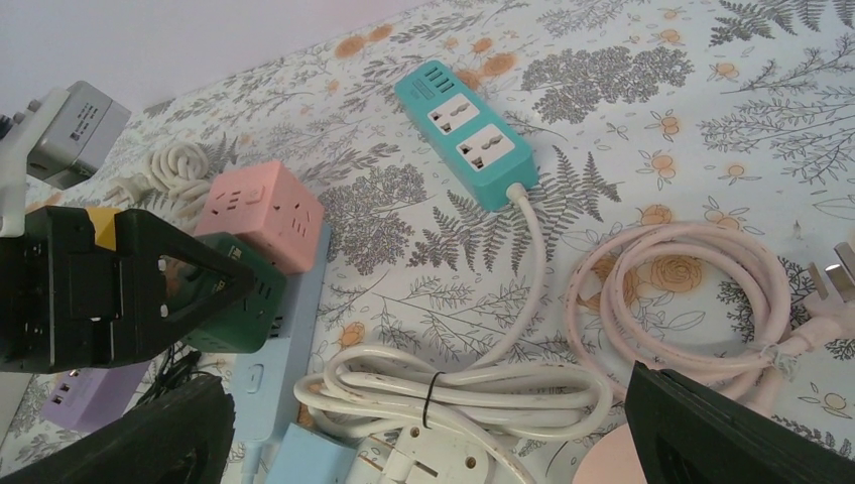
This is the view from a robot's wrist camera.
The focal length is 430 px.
The way the teal power strip seen at <469, 136> must go, vertically in the frame, to land at the purple strip seen at <86, 394> is down.
In the image, the sideways direction away from the light blue power strip seen at <293, 334> for the gripper is right.
Of the pink cube socket and the white plug seen at <445, 465>, the object farther from the gripper's fingertips is the pink cube socket.
From the dark green cube plug seen at <227, 304>, the jaws are off to the right as seen in the photo.
